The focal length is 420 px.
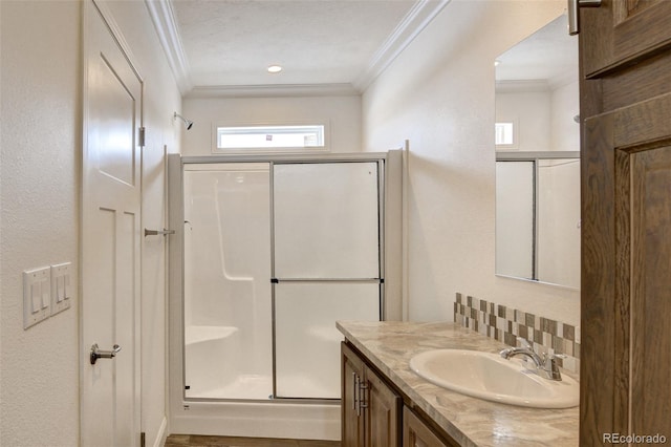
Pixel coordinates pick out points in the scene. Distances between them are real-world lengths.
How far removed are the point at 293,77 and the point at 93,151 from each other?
2493 mm

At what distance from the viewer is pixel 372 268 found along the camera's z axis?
9.37 feet

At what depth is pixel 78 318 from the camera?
4.10 ft

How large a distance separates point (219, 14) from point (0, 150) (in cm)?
201

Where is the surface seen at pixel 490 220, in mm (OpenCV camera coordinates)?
(689, -12, 1889)

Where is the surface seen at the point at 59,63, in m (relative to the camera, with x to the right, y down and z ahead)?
(-0.73, -0.43, 1.13)

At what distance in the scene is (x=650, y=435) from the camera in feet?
1.65

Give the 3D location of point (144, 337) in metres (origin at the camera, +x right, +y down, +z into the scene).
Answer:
(-0.98, 0.58, 2.16)

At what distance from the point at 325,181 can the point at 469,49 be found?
1220 mm

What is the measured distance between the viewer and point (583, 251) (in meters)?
0.61

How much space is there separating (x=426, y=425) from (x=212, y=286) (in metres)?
2.95

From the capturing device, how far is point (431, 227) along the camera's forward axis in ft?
8.04

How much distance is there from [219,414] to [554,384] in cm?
222

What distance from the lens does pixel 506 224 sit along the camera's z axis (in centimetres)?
175

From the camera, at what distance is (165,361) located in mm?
2713

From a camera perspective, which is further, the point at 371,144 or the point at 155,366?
the point at 371,144

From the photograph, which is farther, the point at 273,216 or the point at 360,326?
the point at 273,216

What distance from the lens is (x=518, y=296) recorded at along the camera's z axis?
169 centimetres

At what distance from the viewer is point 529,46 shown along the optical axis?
63.5 inches

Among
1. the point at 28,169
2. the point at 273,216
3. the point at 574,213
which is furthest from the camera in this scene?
the point at 273,216

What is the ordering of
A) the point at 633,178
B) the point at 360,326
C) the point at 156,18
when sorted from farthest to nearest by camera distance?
the point at 156,18 → the point at 360,326 → the point at 633,178

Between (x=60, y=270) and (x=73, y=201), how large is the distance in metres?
0.22

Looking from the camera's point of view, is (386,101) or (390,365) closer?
(390,365)
